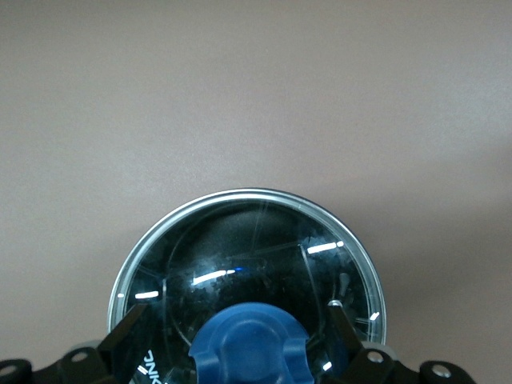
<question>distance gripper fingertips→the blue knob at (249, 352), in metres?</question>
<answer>0.029 m</answer>
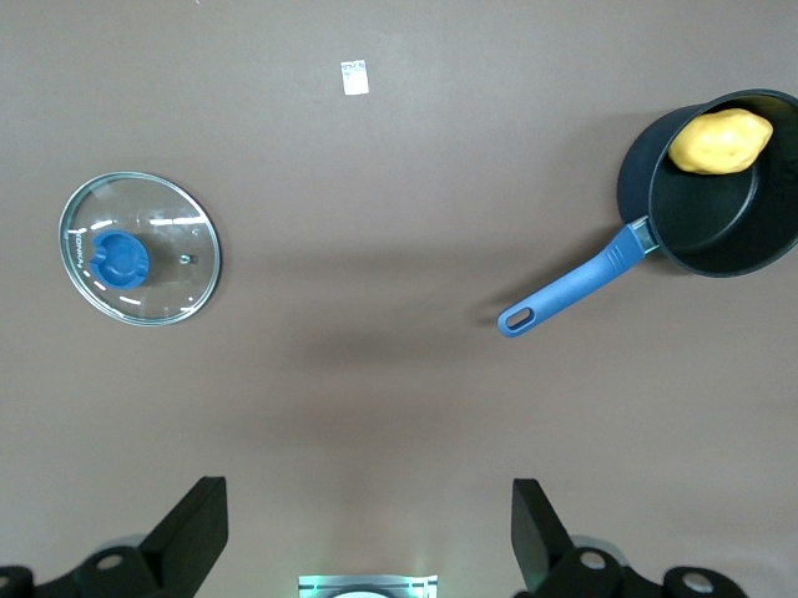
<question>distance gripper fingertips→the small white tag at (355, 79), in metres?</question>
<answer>0.433 m</answer>
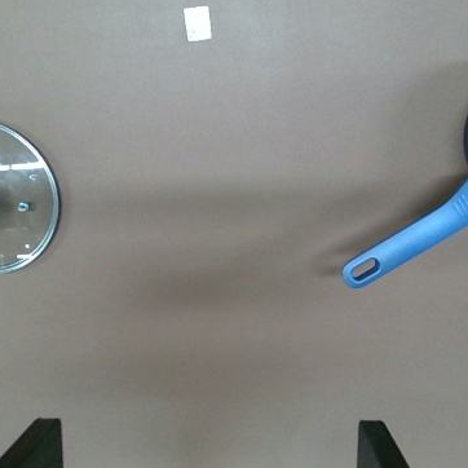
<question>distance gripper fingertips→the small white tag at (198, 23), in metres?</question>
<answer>0.433 m</answer>
